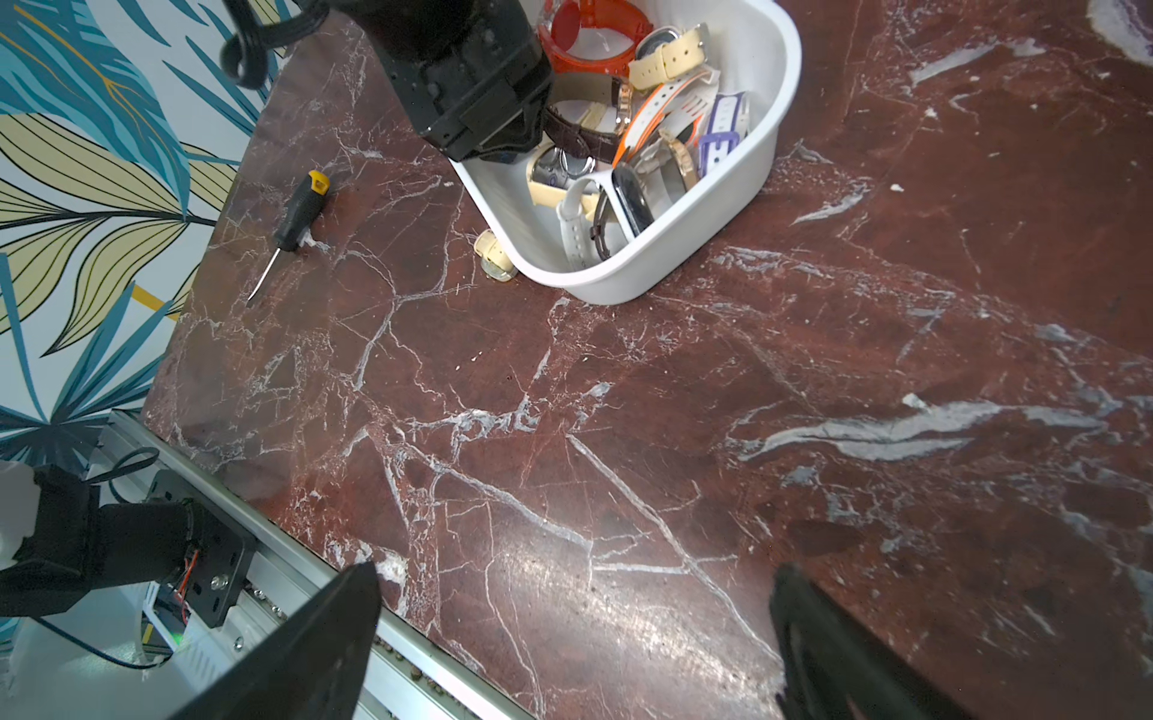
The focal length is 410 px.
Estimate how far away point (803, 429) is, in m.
0.196
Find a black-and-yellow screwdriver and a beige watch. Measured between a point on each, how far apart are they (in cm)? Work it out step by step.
Black-and-yellow screwdriver: at (306, 203), depth ~ 42.2 cm
Beige watch: at (678, 56), depth ~ 20.8 cm
Gap in the image plane ~ 32.9 cm
Depth gap = 42.2 - 20.8 = 21.4 cm
Distance = sqrt(gap in the image plane**2 + depth gap**2) = sqrt(32.9**2 + 21.4**2) = 39.2 cm
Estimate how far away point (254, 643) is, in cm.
32.0
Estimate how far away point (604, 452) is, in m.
0.237
